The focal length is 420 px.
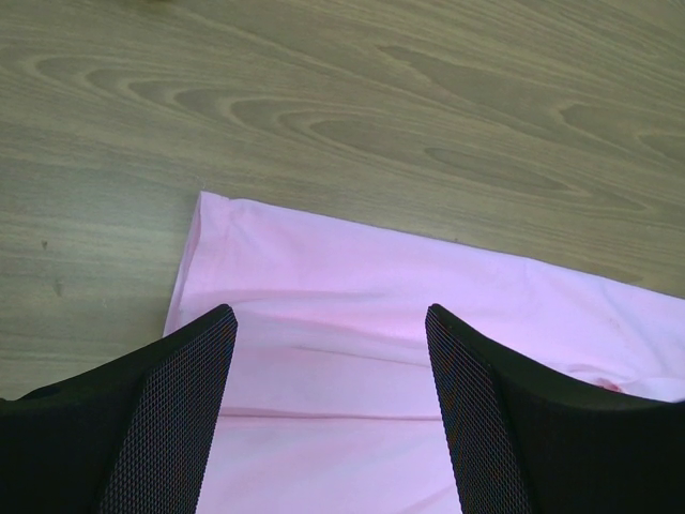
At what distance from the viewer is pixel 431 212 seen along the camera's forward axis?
33.9 centimetres

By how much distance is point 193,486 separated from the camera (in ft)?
0.36

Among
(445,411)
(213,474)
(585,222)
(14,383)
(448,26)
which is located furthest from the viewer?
(585,222)

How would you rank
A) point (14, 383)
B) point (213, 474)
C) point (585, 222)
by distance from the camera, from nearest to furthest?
point (14, 383) → point (213, 474) → point (585, 222)

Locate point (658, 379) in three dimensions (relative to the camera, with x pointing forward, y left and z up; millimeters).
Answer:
(424, -321, -119)

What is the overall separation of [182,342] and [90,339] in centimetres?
18.6

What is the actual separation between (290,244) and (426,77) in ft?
0.59

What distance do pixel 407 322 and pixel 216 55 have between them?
236mm

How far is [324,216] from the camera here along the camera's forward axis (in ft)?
1.00

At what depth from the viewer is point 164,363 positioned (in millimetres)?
93

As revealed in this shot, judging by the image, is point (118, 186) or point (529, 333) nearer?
point (118, 186)

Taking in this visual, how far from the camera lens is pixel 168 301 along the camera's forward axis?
267 millimetres

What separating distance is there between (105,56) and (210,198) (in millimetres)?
107

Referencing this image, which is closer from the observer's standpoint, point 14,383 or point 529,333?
point 14,383

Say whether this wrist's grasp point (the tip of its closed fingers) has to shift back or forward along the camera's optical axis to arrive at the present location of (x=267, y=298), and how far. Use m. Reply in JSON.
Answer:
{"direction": "forward", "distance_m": 0.139}

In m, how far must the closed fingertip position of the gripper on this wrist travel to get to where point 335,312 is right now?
0.16

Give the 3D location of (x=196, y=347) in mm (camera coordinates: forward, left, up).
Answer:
(113, 40, -23)

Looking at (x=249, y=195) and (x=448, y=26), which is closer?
(x=249, y=195)

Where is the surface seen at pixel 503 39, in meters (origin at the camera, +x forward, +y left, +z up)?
(0.372, -0.142, 0.201)

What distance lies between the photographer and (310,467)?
295mm

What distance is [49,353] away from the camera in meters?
0.24

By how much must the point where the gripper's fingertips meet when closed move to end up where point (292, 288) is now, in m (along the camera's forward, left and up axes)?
(0.146, 0.031, -0.002)

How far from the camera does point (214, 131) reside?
11.06 inches

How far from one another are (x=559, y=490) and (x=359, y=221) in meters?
0.26

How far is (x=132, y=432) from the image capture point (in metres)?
0.08

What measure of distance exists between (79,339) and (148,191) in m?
0.10

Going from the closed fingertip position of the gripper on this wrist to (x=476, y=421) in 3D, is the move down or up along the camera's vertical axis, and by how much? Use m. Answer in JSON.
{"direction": "down", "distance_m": 0.020}
